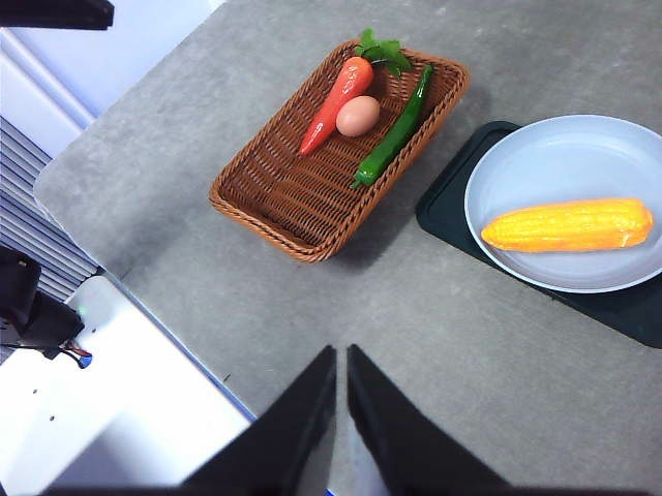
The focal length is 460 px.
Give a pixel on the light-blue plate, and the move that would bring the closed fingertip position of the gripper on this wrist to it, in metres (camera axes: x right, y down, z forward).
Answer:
(538, 165), offset (0.204, -0.113, 0.359)

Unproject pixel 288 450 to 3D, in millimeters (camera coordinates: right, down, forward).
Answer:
(-8, 32, 73)

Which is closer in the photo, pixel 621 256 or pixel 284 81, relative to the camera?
pixel 621 256

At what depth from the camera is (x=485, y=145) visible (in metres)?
0.526

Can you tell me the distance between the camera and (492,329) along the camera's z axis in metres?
0.424

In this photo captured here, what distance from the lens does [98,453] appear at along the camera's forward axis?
48.4 centimetres

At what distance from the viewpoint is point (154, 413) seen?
48.8cm

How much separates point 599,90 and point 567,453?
0.387 m

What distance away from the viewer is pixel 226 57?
776 mm

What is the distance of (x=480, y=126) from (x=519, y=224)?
6.70 inches

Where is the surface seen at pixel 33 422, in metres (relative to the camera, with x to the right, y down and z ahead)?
(-0.346, 0.199, 0.528)

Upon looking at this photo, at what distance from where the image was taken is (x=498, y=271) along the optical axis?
0.450 meters

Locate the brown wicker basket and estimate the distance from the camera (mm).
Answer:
(301, 192), 562 mm

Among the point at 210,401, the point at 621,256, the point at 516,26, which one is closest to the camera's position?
the point at 621,256

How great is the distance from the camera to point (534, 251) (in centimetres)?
43.3

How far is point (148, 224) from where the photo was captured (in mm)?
632

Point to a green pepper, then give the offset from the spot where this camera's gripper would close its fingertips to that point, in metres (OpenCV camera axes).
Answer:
(393, 141), offset (0.060, -0.148, 0.398)

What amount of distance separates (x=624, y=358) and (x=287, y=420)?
1.275 ft

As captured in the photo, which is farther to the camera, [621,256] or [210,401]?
[210,401]

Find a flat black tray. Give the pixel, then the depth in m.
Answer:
(440, 203), 0.504 m

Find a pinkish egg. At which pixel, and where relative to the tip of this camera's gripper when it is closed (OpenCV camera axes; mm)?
[359, 116], offset (23, -184, 427)

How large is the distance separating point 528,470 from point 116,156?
692 mm

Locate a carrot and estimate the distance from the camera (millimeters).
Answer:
(336,91), 565 millimeters
